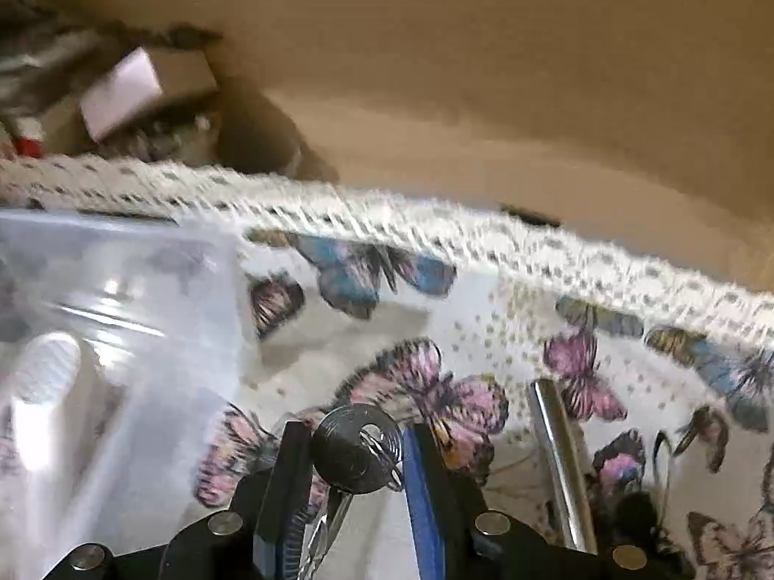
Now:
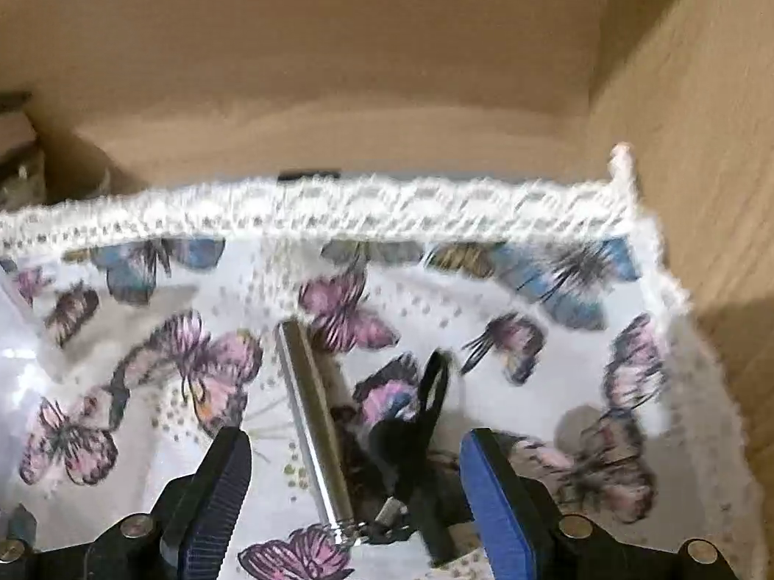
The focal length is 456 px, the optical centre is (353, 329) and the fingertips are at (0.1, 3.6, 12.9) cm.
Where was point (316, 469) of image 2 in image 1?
[573, 534]
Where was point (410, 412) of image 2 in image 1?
[636, 487]
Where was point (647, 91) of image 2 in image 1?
out of view
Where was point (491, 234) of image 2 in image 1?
[696, 326]
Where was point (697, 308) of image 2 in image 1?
out of view
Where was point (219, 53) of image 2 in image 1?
[462, 62]
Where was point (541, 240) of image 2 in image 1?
[733, 340]
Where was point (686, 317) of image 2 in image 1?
out of view
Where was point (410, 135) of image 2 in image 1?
[620, 198]
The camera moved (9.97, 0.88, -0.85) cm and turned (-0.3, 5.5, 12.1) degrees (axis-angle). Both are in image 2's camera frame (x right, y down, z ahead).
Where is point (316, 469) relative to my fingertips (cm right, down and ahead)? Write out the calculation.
Same point in image 1: (573, 534)
Lens distortion: too large to triangulate
Depth ≈ 16.5 cm
Right of the camera = (x - centre x) · depth / focal length = (316 - 353) · 16.5 / 456 = -1.3 cm
Down from the camera = (y - centre y) · depth / focal length = (469 - 329) · 16.5 / 456 = 5.1 cm
Offset = (right, down, depth) - fingertips = (-1.3, 5.1, 16.5) - (0.1, 3.6, 12.9) = (-1.4, 1.5, 3.6) cm
Between the fingers? no
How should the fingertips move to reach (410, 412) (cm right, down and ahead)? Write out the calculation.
Same point in image 1: (636, 487)
Lens distortion: too large to triangulate
Depth ≈ 18.8 cm
Right of the camera = (x - centre x) · depth / focal length = (410 - 353) · 18.8 / 456 = 2.4 cm
Down from the camera = (y - centre y) · depth / focal length = (412 - 329) · 18.8 / 456 = 3.4 cm
Offset = (right, down, depth) - fingertips = (2.4, 3.4, 18.8) - (0.1, 3.6, 12.9) = (2.3, -0.2, 5.9) cm
Between the fingers? no
